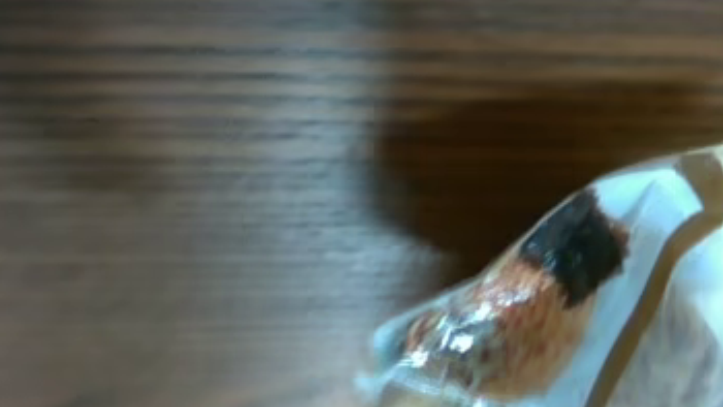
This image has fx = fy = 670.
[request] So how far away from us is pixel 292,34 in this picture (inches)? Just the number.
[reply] 3.7
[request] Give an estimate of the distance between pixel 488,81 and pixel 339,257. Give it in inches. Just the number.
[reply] 1.7
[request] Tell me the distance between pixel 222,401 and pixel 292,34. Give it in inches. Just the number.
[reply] 3.5
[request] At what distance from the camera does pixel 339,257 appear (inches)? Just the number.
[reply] 4.8
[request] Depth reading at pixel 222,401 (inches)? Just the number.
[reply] 5.9
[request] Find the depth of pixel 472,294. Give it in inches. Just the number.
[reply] 4.1
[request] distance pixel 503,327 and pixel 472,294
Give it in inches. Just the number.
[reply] 0.3
